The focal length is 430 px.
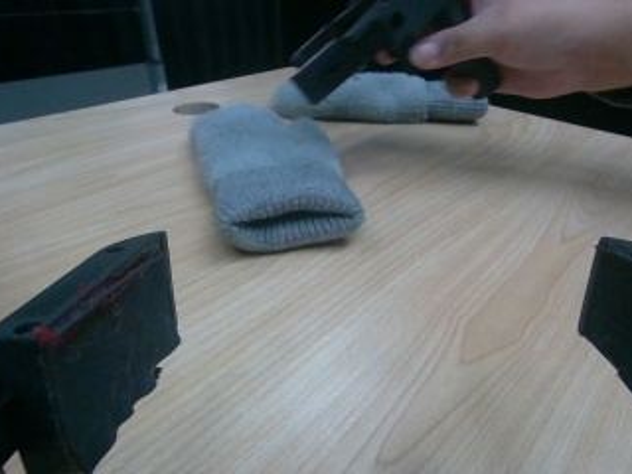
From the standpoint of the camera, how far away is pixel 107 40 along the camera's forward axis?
4.605 ft

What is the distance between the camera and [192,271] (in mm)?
234

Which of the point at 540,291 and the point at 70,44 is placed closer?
the point at 540,291

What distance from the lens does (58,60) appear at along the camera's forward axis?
1361mm

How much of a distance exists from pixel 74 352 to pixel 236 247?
190 millimetres

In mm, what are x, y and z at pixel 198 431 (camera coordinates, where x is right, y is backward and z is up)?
(-42, -154, -69)

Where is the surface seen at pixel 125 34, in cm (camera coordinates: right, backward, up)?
(-61.8, -142.0, 65.9)

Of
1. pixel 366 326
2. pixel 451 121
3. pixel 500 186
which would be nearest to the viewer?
pixel 366 326

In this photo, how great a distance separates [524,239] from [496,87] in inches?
4.36

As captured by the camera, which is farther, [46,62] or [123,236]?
[46,62]

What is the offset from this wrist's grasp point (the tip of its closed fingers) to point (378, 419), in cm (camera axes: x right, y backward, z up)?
(0.8, -4.4, -6.0)

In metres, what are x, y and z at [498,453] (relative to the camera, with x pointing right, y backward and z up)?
(0.063, -0.144, -0.075)

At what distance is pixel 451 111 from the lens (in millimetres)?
430

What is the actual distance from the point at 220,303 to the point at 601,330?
0.17 m

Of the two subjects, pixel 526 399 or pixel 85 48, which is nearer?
pixel 526 399

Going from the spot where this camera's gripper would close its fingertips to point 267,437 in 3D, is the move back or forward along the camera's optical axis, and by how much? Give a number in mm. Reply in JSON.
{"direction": "forward", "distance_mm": 39}

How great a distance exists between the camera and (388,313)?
20.4 centimetres

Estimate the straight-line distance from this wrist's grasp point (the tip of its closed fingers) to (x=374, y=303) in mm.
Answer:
102

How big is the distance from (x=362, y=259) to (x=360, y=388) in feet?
0.29

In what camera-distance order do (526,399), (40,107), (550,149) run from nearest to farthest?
(526,399), (550,149), (40,107)

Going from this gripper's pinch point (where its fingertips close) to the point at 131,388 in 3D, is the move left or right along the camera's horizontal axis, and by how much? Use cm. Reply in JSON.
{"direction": "left", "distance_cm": 4.9}

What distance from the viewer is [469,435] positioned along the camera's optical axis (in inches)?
5.90

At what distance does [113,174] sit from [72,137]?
114 mm

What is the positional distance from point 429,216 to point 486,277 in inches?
2.71

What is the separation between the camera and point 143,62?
1.48 meters

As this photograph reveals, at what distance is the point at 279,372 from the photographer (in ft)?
0.58

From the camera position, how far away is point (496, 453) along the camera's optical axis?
0.473 ft
